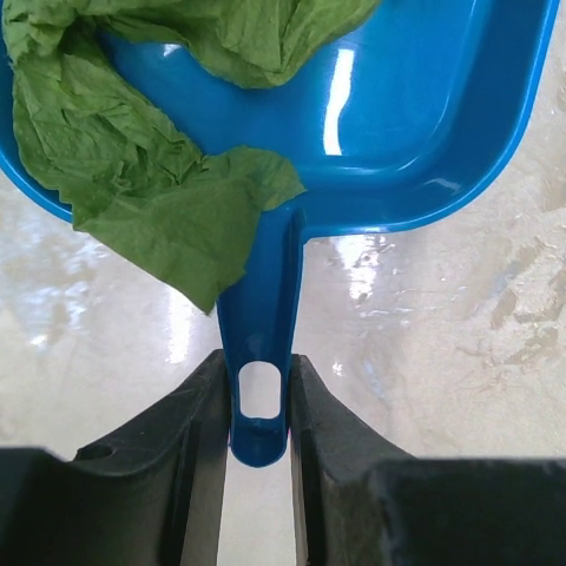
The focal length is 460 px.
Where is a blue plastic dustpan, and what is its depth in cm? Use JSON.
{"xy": [405, 117], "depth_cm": 11.9}
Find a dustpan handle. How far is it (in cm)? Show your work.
Pixel: (258, 307)
Endpoints: (220, 331), (291, 337)
Size in the image = √((291 - 220)² + (337 - 331)²) = 71 px
Real size ≈ 1.9 cm
Distance = focal length · real size / size in the image = 460 · 1.9 / 71 = 12.3 cm
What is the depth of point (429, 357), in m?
0.209
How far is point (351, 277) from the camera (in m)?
0.195
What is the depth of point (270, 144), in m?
0.119
